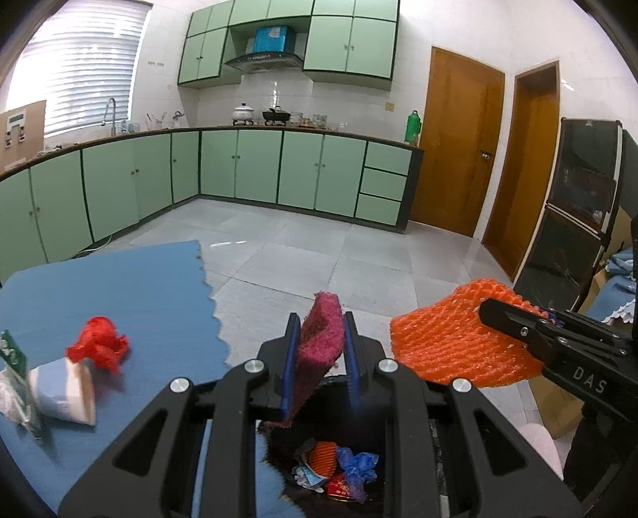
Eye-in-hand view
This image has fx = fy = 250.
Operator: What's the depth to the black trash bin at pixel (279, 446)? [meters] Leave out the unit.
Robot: 0.34
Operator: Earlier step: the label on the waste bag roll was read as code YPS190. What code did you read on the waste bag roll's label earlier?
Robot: The code on the waste bag roll's label was YPS190.
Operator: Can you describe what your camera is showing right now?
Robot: I see a kitchen with green cabinets and wooden doors, with my gripper in the foreground over a dark bin holding some rubbish, next to a surface covered in blue cloth.
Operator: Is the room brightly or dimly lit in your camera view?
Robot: The room is brightly lit.
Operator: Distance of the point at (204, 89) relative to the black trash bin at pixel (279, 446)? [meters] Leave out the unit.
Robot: 3.40
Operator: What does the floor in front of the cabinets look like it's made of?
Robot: It looks like it's made of glossy, light-coloured tiles.
